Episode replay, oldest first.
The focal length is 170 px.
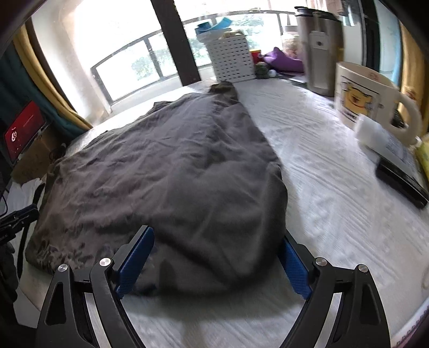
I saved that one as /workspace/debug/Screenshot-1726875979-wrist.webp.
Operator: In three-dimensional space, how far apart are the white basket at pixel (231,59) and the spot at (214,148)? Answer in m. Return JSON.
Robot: {"result_m": 0.26}
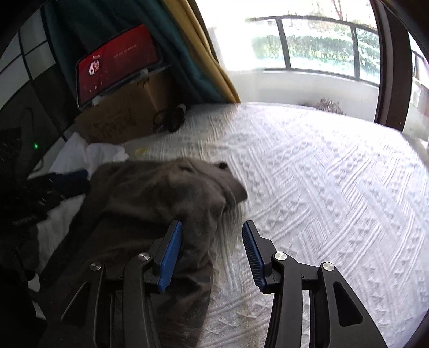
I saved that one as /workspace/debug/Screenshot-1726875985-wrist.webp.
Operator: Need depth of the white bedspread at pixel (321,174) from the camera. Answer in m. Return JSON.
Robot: {"result_m": 0.17}
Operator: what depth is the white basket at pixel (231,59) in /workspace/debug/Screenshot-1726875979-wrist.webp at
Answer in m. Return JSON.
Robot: {"result_m": 0.28}
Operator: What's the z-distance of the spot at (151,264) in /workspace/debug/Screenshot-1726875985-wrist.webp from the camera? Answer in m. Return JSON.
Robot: {"result_m": 0.07}
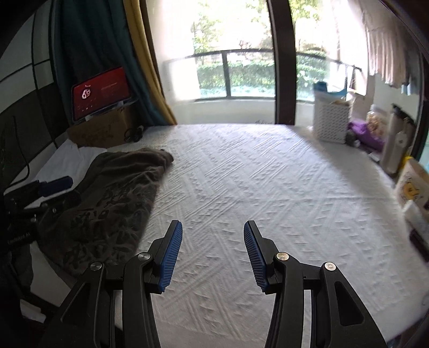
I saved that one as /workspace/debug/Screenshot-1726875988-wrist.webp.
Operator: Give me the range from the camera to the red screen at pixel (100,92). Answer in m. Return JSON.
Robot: {"result_m": 0.43}
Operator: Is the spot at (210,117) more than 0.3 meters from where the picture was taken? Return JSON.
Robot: {"result": true}
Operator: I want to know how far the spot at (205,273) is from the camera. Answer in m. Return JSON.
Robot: {"result_m": 0.18}
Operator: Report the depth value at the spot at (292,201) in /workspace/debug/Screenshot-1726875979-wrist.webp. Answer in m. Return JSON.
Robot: {"result_m": 0.13}
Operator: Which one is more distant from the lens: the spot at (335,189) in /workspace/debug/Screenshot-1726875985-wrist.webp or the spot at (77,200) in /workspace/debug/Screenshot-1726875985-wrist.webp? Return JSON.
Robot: {"result": "spot at (77,200) in /workspace/debug/Screenshot-1726875985-wrist.webp"}
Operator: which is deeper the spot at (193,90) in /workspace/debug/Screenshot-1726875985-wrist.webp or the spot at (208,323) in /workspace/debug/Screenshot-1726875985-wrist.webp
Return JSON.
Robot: {"result": "spot at (193,90) in /workspace/debug/Screenshot-1726875985-wrist.webp"}
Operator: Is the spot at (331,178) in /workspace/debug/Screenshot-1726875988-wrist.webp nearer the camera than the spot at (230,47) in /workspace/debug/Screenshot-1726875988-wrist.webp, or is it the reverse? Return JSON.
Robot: {"result": "spot at (331,178) in /workspace/debug/Screenshot-1726875988-wrist.webp"}
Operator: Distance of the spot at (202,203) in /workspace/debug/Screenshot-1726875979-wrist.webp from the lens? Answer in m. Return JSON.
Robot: {"result_m": 0.13}
